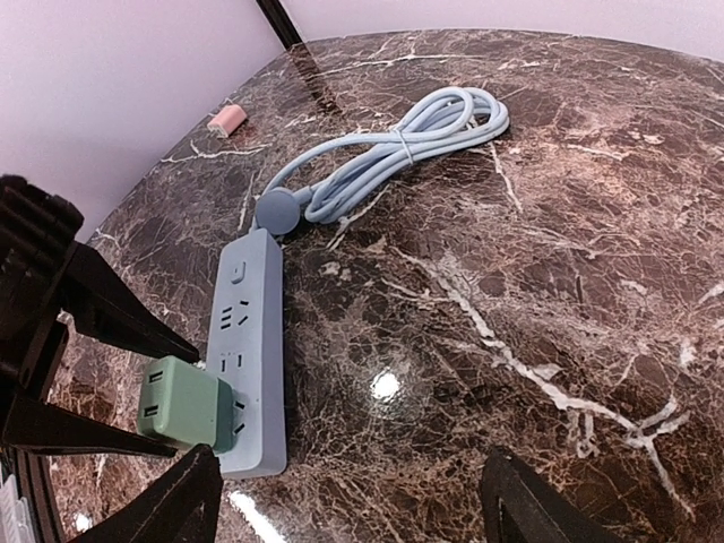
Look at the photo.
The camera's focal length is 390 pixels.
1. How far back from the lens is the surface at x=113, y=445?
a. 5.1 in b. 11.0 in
a. 5.1 in
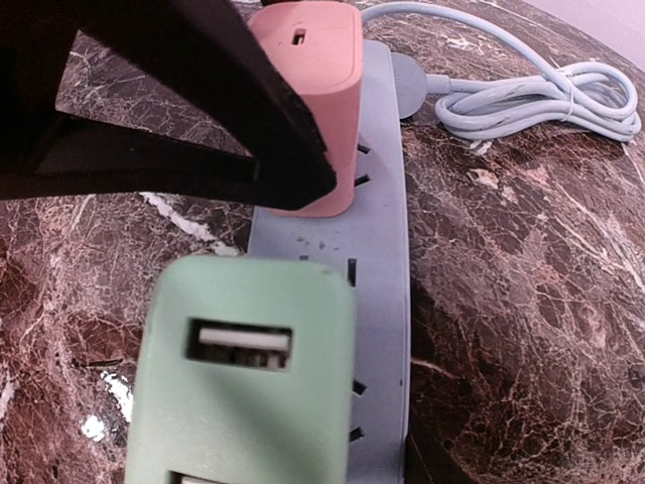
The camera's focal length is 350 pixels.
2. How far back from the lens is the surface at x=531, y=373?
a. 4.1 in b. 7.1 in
a. 4.1 in
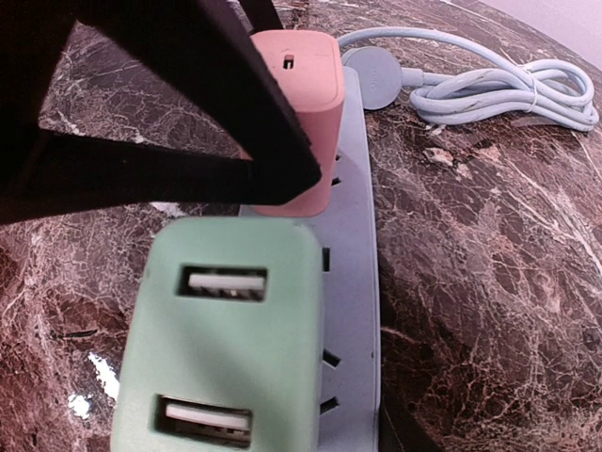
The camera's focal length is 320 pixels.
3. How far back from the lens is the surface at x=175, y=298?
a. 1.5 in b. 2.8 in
a. 1.5 in
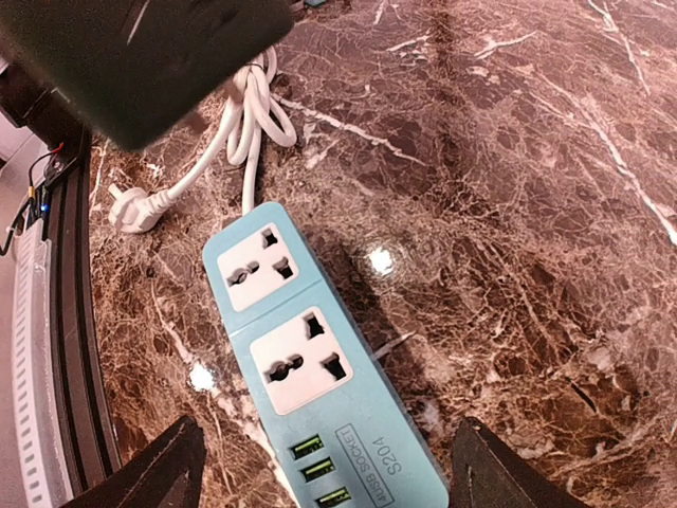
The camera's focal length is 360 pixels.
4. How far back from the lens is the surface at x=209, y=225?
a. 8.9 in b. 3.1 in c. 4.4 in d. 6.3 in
a. 8.9 in
